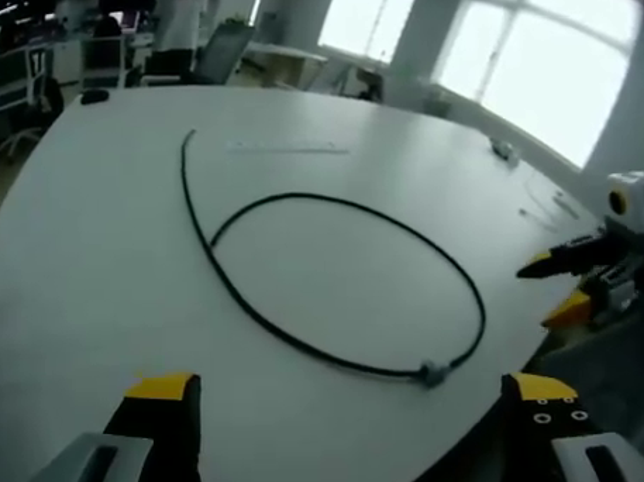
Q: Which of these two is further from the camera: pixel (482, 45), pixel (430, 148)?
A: Pixel (482, 45)
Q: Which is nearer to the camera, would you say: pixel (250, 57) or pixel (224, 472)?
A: Pixel (224, 472)
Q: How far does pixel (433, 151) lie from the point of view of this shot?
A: ~93.7 cm
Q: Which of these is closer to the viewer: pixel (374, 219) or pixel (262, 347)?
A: Pixel (262, 347)
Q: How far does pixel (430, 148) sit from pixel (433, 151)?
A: ~1.8 cm
